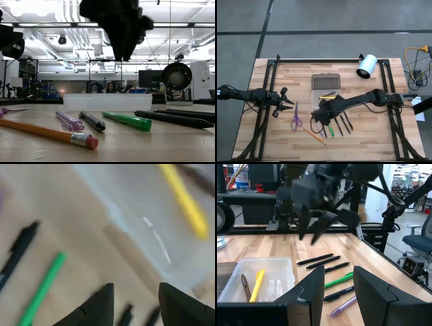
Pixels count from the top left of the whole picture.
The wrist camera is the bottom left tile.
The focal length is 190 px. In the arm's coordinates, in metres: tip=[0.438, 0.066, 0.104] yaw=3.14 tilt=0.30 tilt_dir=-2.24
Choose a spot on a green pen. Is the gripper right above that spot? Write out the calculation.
Green pen: at (43, 292)
Going straight down, the gripper lands at: (115, 266)
Error right in the image ≈ -0.078 m
Error up in the image ≈ -0.024 m
Image right, in the arm's axes = (cos(yaw), sin(yaw)) = (cos(3.14), sin(3.14)) = (-1.000, 0.002)
Image up, in the arm's axes = (-sin(yaw), cos(yaw)) = (-0.002, -1.000)
Move = error right · image right + error up · image up = -0.078 · (-1.000, 0.002) + (-0.024) · (-0.002, -1.000) = (0.078, 0.024) m
New position = tip + move = (0.438, 0.066) + (0.078, 0.024) = (0.516, 0.090) m
Length of the move = √(0.078² + 0.024²) = 0.082 m
Lined up (within 0.02 m)? 0.082 ≥ 0.02, so no
